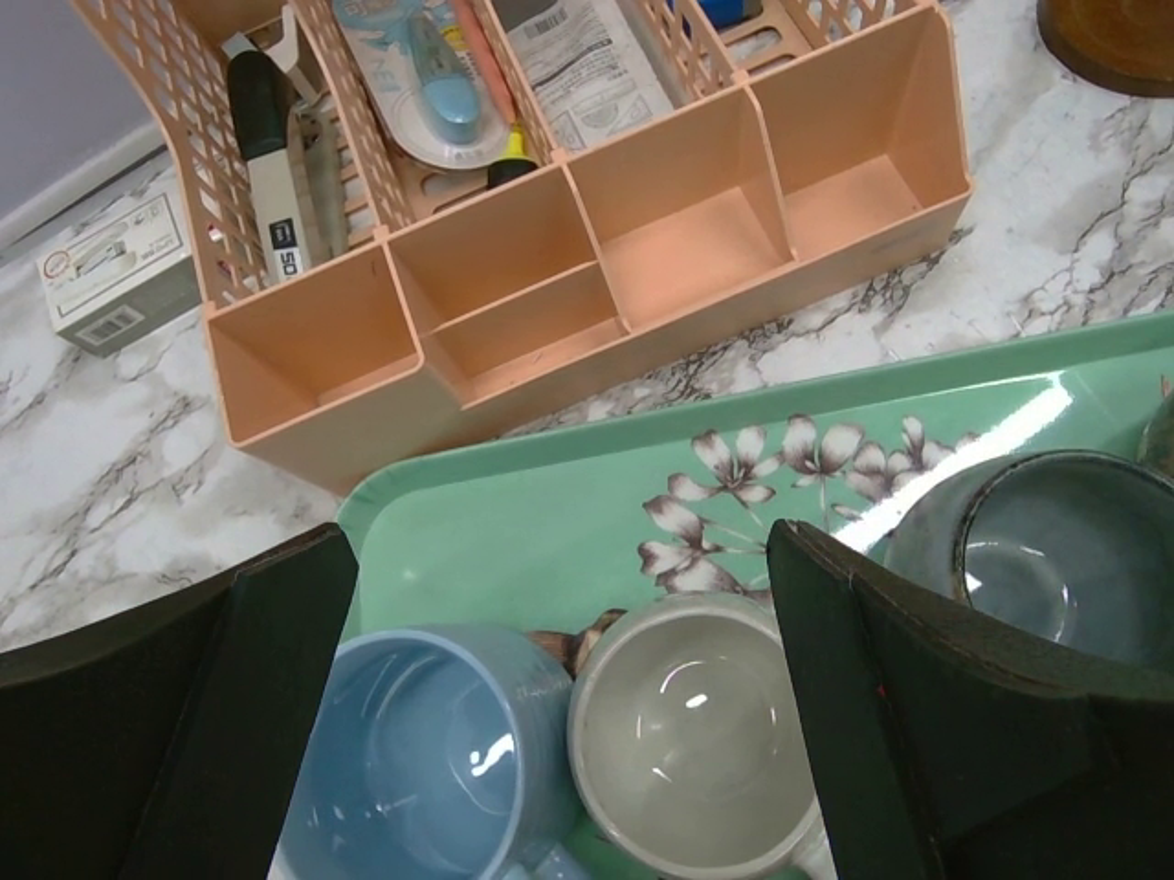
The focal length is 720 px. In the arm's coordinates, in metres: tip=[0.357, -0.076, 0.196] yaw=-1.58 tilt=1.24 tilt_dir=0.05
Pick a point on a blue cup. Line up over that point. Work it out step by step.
Blue cup: pixel (413, 752)
Going straight down, the gripper lands at: (625, 608)
Error right in the image ≈ -0.104 m
Error up in the image ≈ -0.048 m
Image right, in the arm's axes = (cos(yaw), sin(yaw)) = (cos(-1.58), sin(-1.58)) = (-0.009, -1.000)
Image up, in the arm's axes = (-sin(yaw), cos(yaw)) = (1.000, -0.009)
Move = error right × image right + error up × image up = -0.104 × (-0.009, -1.000) + (-0.048) × (1.000, -0.009) = (-0.047, 0.104) m
New position = tip + move = (0.357, -0.076) + (-0.047, 0.104) = (0.310, 0.028) m
Length of the move = √((-0.047)² + 0.104²) = 0.114 m
Already lined up (within 0.02 m)? 0.114 ≥ 0.02, so no
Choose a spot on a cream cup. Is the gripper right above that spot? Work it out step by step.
Cream cup: pixel (696, 734)
Going straight down, the gripper lands at: (625, 608)
Error right in the image ≈ 0.018 m
Error up in the image ≈ -0.041 m
Image right, in the arm's axes = (cos(yaw), sin(yaw)) = (cos(-1.58), sin(-1.58)) = (-0.009, -1.000)
Image up, in the arm's axes = (-sin(yaw), cos(yaw)) = (1.000, -0.009)
Move = error right × image right + error up × image up = 0.018 × (-0.009, -1.000) + (-0.041) × (1.000, -0.009) = (-0.041, -0.018) m
New position = tip + move = (0.357, -0.076) + (-0.041, -0.018) = (0.316, -0.094) m
Length of the move = √((-0.041)² + (-0.018)²) = 0.045 m
Lined up (within 0.02 m)? 0.045 ≥ 0.02, so no
